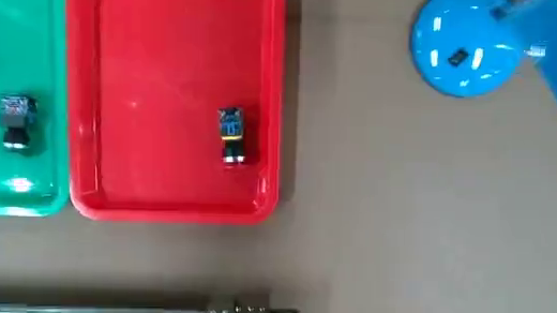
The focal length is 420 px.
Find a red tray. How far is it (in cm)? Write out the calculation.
Pixel: (177, 28)
Edge pixels: (70, 82), (282, 85)
Size in the image = √((282 − 70)² + (85 − 82)²) = 212 px
True size ≈ 26.1 cm
Depth = focal length × true size / size in the image = 420 × 26.1 / 212 = 51.7 cm
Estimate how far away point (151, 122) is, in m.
0.54
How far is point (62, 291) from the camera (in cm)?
56.8
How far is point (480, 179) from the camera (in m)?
0.54
